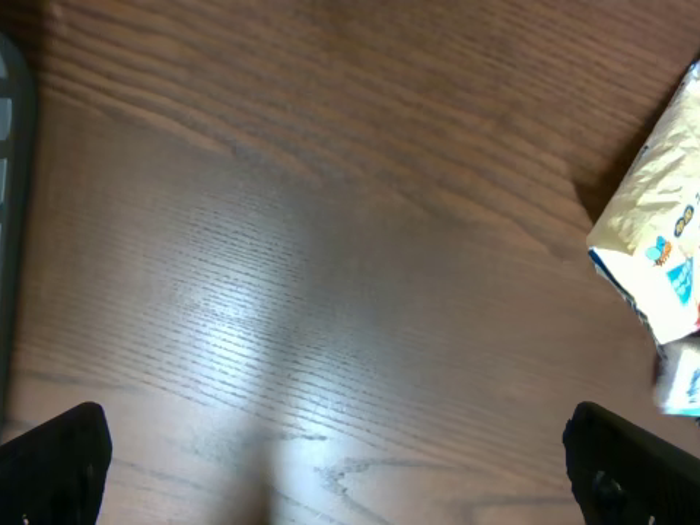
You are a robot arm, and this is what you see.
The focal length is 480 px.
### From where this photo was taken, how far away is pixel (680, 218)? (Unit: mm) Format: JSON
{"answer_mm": 267}

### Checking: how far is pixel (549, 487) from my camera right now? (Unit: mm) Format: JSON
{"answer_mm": 384}

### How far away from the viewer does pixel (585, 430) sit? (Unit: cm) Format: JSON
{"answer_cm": 8.9}

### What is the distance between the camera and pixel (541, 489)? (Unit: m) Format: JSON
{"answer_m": 0.384}

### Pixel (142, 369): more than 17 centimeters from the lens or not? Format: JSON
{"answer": true}

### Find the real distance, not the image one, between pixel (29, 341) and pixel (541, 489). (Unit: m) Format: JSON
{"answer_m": 0.403}

